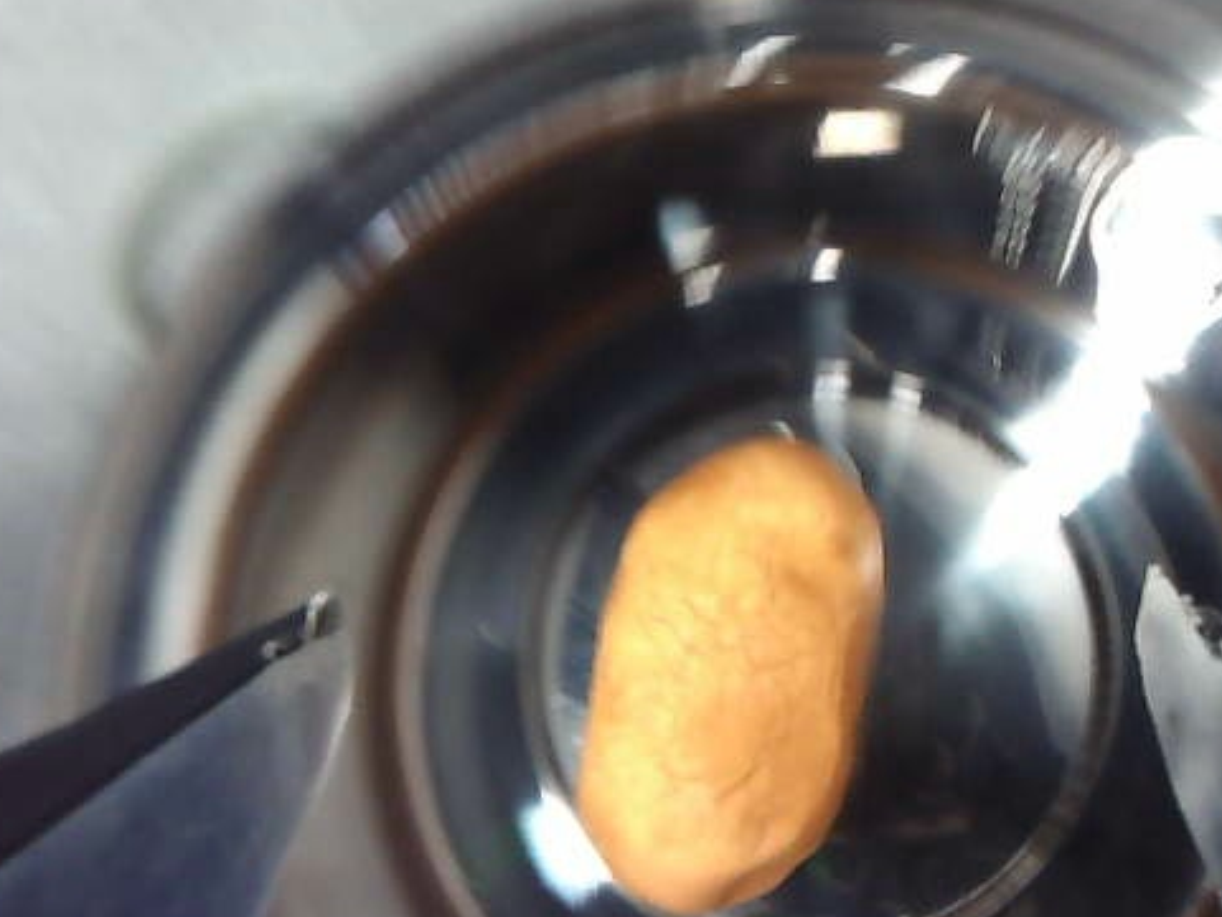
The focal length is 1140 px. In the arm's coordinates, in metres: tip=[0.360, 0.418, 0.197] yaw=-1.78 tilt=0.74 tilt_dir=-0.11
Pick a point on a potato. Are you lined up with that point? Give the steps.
Potato: at (735, 674)
Where the gripper would land if lowered vertically: (783, 700)
Error right in the image ≈ -0.008 m
Error up in the image ≈ 0.003 m
Image right, in the arm's axes = (cos(yaw), sin(yaw)) = (cos(-1.78), sin(-1.78)) = (-0.208, -0.978)
Image up, in the arm's axes = (-sin(yaw), cos(yaw)) = (0.978, -0.208)
Move = error right × image right + error up × image up = -0.008 × (-0.208, -0.978) + 0.003 × (0.978, -0.208) = (0.005, 0.007) m
Goal = tip + move = (0.360, 0.418) + (0.005, 0.007) = (0.365, 0.425) m
Length of the move = √(0.005² + 0.007²) = 0.009 m
Lined up (within 0.02 m)? 0.009 < 0.02, so yes
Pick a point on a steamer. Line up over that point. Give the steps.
Steamer: at (989, 692)
Where the gripper would land if lowered vertically: (783, 700)
Error right in the image ≈ 0.045 m
Error up in the image ≈ 0.011 m
Image right, in the arm's axes = (cos(yaw), sin(yaw)) = (cos(-1.78), sin(-1.78)) = (-0.208, -0.978)
Image up, in the arm's axes = (-sin(yaw), cos(yaw)) = (0.978, -0.208)
Move = error right × image right + error up × image up = 0.045 × (-0.208, -0.978) + 0.011 × (0.978, -0.208) = (0.001, -0.046) m
Goal = tip + move = (0.360, 0.418) + (0.001, -0.046) = (0.361, 0.372) m
Length of the move = √(0.001² + (-0.046)²) = 0.046 m
Already lined up (within 0.02 m)? 0.046 ≥ 0.02, so no
